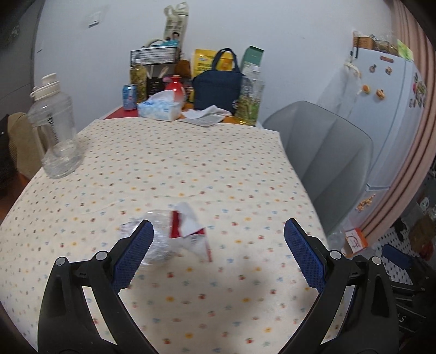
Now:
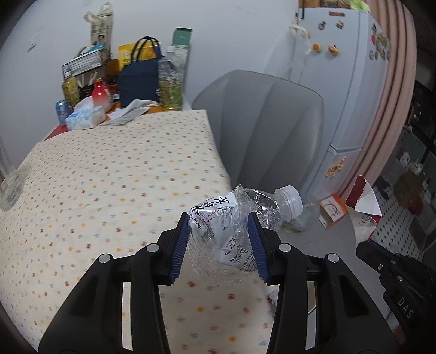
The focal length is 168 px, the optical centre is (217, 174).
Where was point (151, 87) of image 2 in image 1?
[228, 98]
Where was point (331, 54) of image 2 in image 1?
[378, 97]
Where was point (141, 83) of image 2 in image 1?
[220, 92]
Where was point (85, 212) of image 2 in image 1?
[190, 203]
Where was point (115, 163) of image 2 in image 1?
[211, 162]
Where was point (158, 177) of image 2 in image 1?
[259, 184]
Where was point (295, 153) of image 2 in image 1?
[348, 184]
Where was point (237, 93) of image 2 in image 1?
[304, 123]
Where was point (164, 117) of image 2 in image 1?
[244, 130]
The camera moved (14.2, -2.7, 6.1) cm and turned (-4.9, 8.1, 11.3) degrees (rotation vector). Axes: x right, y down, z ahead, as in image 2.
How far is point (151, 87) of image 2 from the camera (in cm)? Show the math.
In image 1: (228, 98)
Lens distortion: too large to triangulate
Estimated depth ≈ 53.3 cm
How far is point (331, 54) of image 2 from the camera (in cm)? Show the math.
In image 1: (378, 97)
Lens distortion: too large to triangulate
Estimated depth ≈ 57.7 cm
